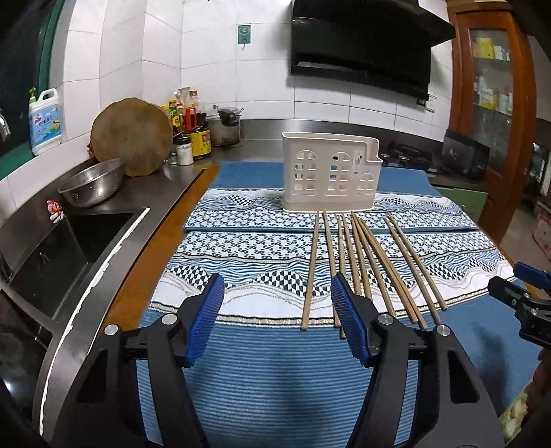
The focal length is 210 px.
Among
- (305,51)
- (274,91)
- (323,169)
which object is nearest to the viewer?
(323,169)

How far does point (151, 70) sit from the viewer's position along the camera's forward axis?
0.610 meters

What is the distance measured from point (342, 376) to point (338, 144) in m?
0.330

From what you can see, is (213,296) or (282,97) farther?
(282,97)

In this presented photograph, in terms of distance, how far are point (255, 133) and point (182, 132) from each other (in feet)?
1.595

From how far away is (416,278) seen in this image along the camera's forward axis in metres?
0.257

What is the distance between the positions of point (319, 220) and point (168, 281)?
0.270 metres

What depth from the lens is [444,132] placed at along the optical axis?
1.105m

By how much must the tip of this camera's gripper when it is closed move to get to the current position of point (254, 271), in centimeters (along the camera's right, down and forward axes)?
(-3.1, 3.0, 15.0)

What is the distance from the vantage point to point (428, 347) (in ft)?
0.186

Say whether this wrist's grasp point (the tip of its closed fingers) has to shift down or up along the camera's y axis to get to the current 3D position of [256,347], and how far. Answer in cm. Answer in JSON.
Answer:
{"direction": "down", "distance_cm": 9.1}

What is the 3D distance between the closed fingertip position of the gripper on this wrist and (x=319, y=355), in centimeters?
11.7

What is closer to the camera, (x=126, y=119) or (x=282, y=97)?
(x=126, y=119)

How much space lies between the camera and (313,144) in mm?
333

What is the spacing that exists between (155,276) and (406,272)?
36.9 cm

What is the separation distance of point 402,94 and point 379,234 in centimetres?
121.5

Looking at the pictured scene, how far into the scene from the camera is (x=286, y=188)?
0.385 meters

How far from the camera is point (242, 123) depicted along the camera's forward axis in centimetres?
109.2

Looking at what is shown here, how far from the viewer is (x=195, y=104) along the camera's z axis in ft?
2.336

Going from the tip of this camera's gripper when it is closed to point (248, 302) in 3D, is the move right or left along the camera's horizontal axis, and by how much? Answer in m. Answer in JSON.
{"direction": "left", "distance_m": 0.034}

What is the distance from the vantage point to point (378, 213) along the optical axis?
0.407 metres

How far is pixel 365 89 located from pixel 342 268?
3.925ft

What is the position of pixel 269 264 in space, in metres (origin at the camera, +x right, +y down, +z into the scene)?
(-0.012, 0.057, 0.292)

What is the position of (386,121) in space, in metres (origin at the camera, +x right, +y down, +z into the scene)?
(0.681, -0.637, 1.103)

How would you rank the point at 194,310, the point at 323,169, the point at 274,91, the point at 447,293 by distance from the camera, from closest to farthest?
the point at 194,310, the point at 447,293, the point at 323,169, the point at 274,91

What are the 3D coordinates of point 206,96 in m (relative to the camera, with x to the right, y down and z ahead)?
(-0.406, -0.718, 1.005)

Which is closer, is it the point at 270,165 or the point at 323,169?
the point at 323,169
